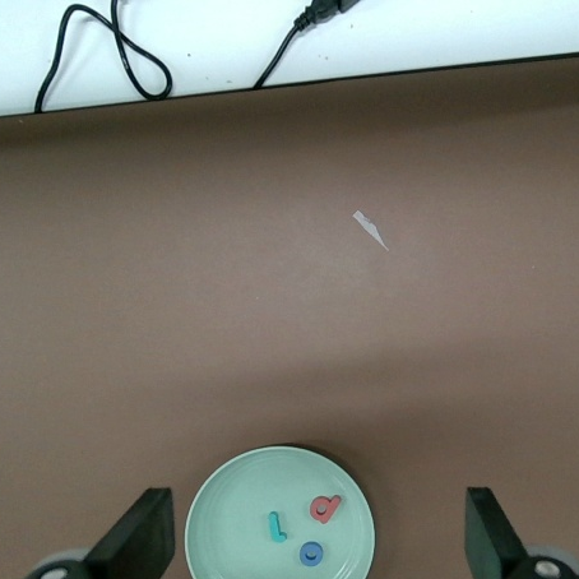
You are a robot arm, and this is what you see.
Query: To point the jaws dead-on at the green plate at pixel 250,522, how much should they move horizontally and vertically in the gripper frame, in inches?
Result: 3.9 inches to the left and 7.7 inches down
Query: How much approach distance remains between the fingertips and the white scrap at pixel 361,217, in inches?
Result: approx. 15.3 inches
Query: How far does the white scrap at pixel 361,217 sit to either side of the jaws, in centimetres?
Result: 2.0 centimetres to the right
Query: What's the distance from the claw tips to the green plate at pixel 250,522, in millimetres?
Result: approx. 414 millimetres
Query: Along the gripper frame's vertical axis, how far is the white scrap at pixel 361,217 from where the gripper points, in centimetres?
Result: 13.1 centimetres up
